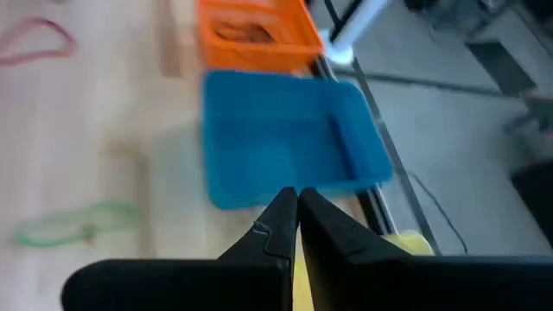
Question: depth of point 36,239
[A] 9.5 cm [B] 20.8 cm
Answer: [B]

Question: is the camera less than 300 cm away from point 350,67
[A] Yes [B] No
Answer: [A]

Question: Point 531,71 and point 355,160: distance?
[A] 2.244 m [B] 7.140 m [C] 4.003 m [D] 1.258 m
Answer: [C]

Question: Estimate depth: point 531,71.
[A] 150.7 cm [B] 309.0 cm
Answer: [B]

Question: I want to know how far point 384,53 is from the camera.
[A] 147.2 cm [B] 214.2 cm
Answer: [B]

